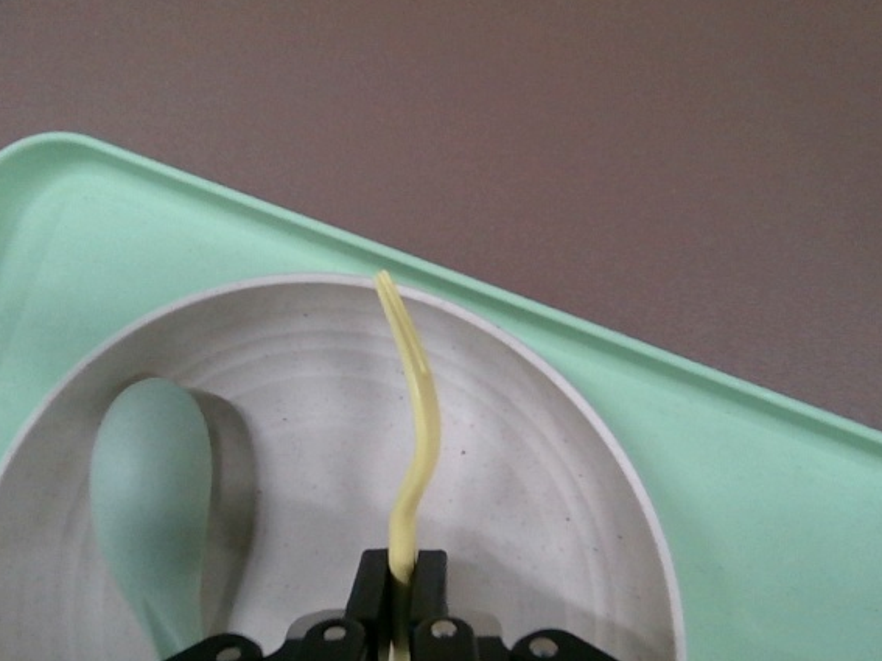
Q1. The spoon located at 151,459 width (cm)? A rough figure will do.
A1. Around 3 cm.

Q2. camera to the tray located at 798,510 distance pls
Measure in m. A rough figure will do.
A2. Around 0.17 m.

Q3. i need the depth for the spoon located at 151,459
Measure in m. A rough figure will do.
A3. Around 0.16 m.

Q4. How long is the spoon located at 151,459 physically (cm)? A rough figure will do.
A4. Around 7 cm.

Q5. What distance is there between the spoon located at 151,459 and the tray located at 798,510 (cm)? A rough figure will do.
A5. Around 18 cm.

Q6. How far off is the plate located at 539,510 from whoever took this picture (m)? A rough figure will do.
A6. Around 0.18 m.

